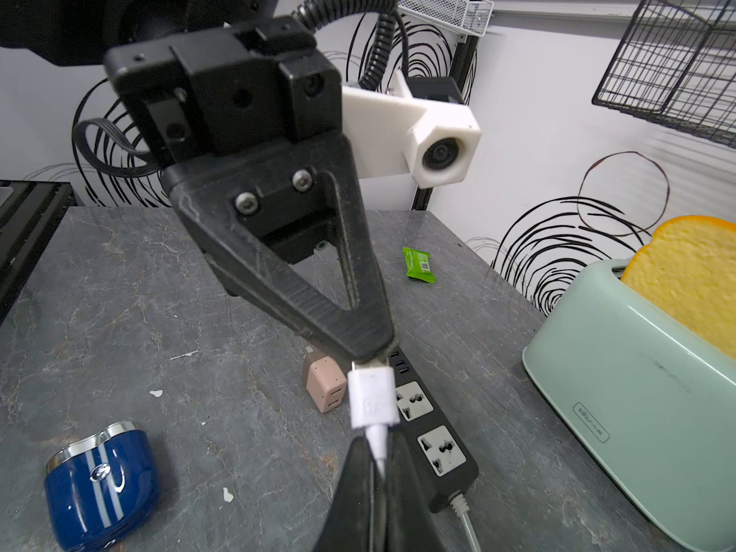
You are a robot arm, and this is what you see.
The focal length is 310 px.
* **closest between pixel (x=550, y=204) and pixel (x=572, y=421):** Pixel (x=572, y=421)
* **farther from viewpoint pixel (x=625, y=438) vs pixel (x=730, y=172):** Pixel (x=730, y=172)
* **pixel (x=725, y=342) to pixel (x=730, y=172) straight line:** 24.0 cm
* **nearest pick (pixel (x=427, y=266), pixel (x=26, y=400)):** Pixel (x=26, y=400)
